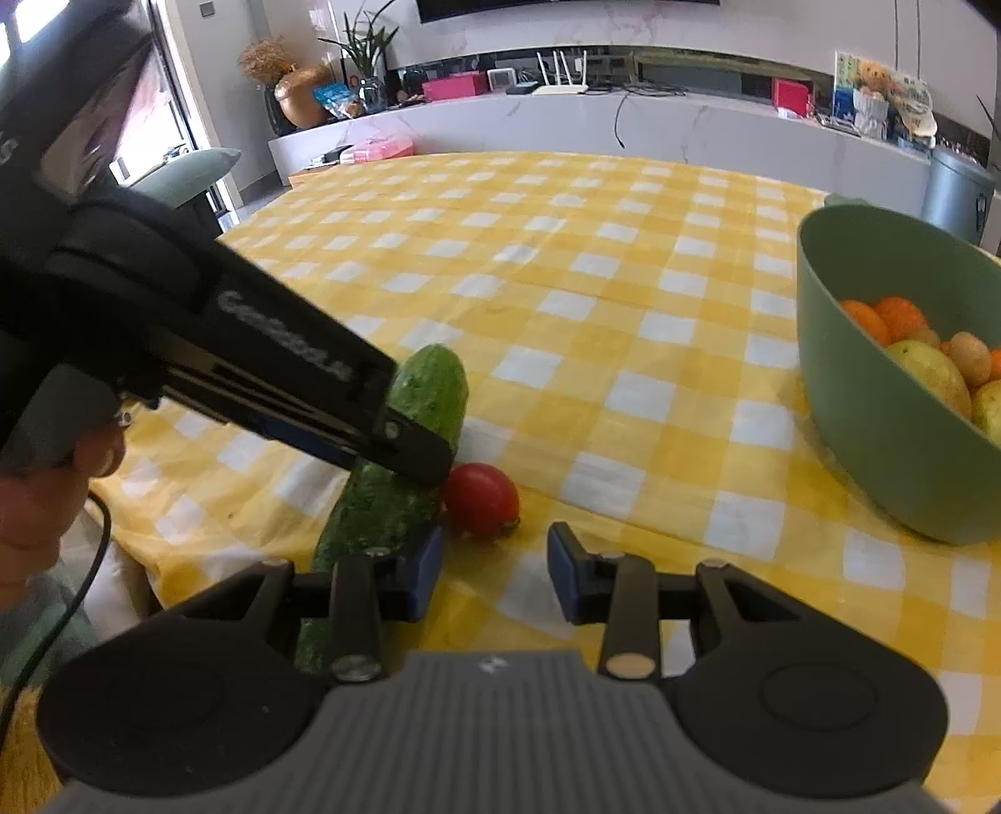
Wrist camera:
Operator: Does the small red tomato at (482, 499) measure wider than 12 millimetres? Write 1 for yes and 0 for no.
Robot: 1
Operator: In relation to the small red tomato at (482, 499), is the green bowl at (876, 401) right or left in the image?
Robot: Right.
